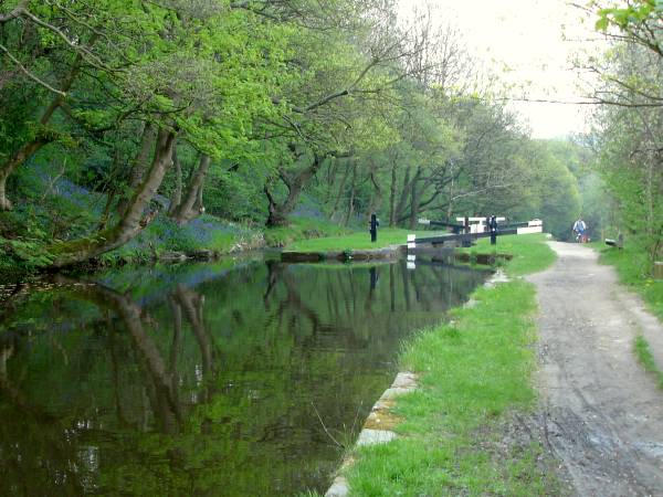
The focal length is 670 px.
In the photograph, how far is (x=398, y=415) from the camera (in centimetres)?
648

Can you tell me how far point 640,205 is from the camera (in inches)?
683

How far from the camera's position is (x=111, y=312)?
45.1 ft

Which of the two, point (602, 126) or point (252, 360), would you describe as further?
point (602, 126)

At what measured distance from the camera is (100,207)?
24234 millimetres

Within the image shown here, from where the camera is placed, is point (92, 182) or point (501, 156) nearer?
point (92, 182)

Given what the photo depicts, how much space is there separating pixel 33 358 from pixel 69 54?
10001 mm

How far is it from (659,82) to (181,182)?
796 inches

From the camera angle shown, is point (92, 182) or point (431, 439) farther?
point (92, 182)

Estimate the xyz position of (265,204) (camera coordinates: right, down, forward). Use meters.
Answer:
(-3.81, -2.53, 38.97)

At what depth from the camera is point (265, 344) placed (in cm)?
1093

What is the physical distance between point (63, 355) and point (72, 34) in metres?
10.3

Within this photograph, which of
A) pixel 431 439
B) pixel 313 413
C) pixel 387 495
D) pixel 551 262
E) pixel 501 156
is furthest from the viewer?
pixel 501 156

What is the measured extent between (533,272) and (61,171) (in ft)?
47.0

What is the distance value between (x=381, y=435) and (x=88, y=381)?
4394 mm

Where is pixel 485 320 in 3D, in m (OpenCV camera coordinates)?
(2.64, 1.24, 11.51)

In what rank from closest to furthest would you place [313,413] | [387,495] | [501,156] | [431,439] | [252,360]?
1. [387,495]
2. [431,439]
3. [313,413]
4. [252,360]
5. [501,156]

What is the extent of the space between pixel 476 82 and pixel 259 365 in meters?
4.95

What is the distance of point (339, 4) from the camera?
20.3m

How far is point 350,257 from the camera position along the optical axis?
27.2 m

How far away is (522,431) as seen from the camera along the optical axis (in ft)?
19.9

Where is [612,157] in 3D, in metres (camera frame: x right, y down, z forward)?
(8.65, -2.81, 20.70)

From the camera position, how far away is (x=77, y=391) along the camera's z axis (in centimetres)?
807
